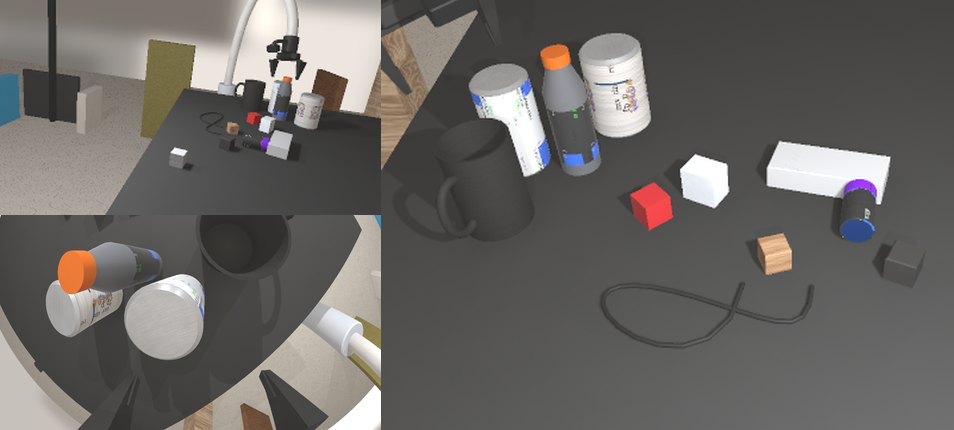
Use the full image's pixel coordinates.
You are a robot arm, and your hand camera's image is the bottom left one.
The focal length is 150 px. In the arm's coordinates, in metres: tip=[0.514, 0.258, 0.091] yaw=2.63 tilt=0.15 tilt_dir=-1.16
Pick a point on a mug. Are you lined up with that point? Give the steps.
Mug: pixel (244, 243)
Going straight down, the gripper lands at: (204, 322)
Offset right in the image: about 0.057 m
Offset up in the image: about 0.123 m
Image right, in the arm's axes = (cos(yaw), sin(yaw)) = (cos(2.63), sin(2.63)) = (-0.872, 0.490)
Image up, in the arm's axes = (-sin(yaw), cos(yaw)) = (-0.490, -0.872)
Move = offset right * image right + offset up * image up = 0.057 * (-0.872, 0.490) + 0.123 * (-0.490, -0.872) = (-0.110, -0.079) m
New position = tip + move = (0.514, 0.258) + (-0.110, -0.079) = (0.404, 0.179) m
Distance to move = sqrt((-0.110)^2 + (-0.079)^2) = 0.135 m
Lined up (within 0.02 m)? 0.135 >= 0.02, so no
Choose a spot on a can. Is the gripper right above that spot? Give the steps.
Can: pixel (166, 317)
Going straight down, the gripper lands at: (204, 322)
Offset right in the image: about -0.026 m
Offset up in the image: about 0.051 m
Image right, in the arm's axes = (cos(yaw), sin(yaw)) = (cos(2.63), sin(2.63)) = (-0.872, 0.490)
Image up, in the arm's axes = (-sin(yaw), cos(yaw)) = (-0.490, -0.872)
Move = offset right * image right + offset up * image up = -0.026 * (-0.872, 0.490) + 0.051 * (-0.490, -0.872) = (-0.002, -0.057) m
New position = tip + move = (0.514, 0.258) + (-0.002, -0.057) = (0.512, 0.201) m
Distance to move = sqrt((-0.002)^2 + (-0.057)^2) = 0.057 m
Lined up (within 0.02 m)? 0.057 >= 0.02, so no
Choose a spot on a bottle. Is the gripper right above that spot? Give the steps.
Bottle: pixel (108, 268)
Going straight down, the gripper lands at: (204, 322)
Offset right in the image: about -0.069 m
Offset up in the image: about 0.091 m
Image right, in the arm's axes = (cos(yaw), sin(yaw)) = (cos(2.63), sin(2.63)) = (-0.872, 0.490)
Image up, in the arm's axes = (-sin(yaw), cos(yaw)) = (-0.490, -0.872)
Move = offset right * image right + offset up * image up = -0.069 * (-0.872, 0.490) + 0.091 * (-0.490, -0.872) = (0.016, -0.113) m
New position = tip + move = (0.514, 0.258) + (0.016, -0.113) = (0.530, 0.145) m
Distance to move = sqrt(0.016^2 + (-0.113)^2) = 0.114 m
Lined up (within 0.02 m)? 0.114 >= 0.02, so no
